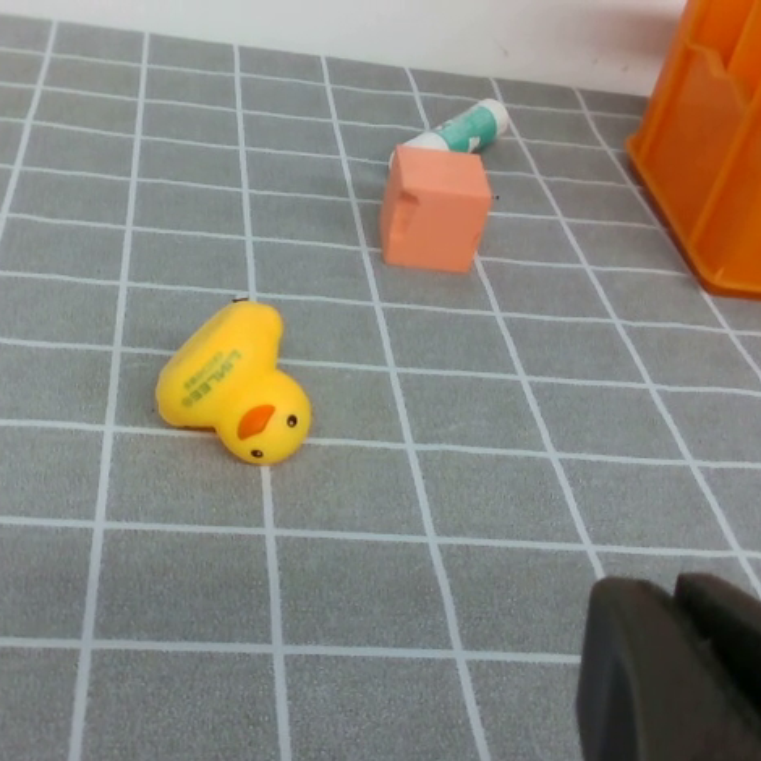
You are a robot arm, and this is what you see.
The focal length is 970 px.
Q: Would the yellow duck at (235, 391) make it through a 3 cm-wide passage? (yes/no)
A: no
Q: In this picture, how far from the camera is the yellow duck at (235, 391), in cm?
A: 29.7 cm
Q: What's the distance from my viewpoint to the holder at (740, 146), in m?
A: 0.404 m
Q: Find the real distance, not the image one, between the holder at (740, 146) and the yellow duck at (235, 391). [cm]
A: 25.1 cm
